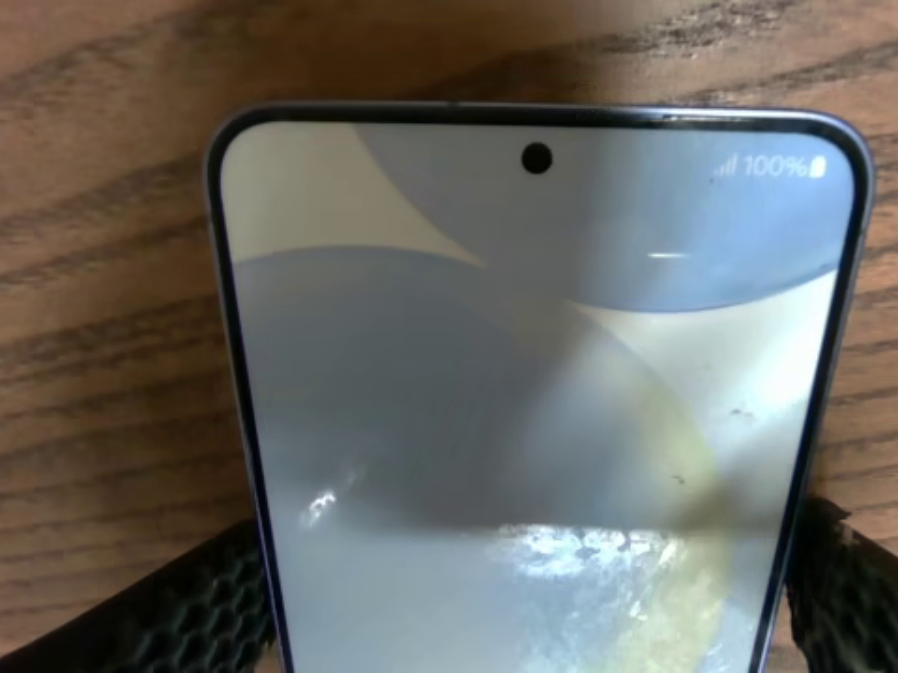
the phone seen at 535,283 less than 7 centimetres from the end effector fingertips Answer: yep
